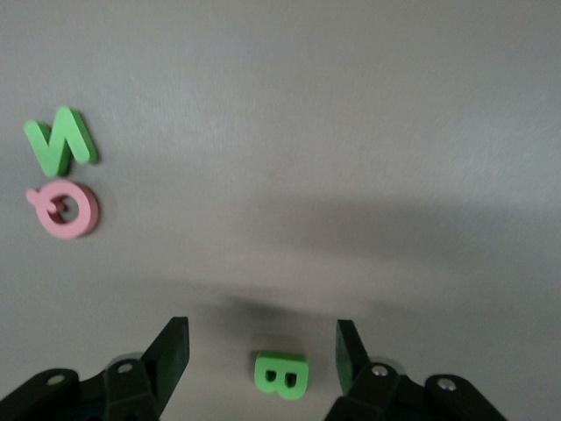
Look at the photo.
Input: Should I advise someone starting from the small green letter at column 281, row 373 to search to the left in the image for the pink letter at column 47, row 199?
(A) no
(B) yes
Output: (B) yes
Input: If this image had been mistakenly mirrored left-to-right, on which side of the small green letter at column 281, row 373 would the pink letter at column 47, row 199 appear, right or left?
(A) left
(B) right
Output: (B) right
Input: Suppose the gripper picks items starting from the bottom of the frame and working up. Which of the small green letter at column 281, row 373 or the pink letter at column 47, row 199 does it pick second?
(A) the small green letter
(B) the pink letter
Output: (B) the pink letter
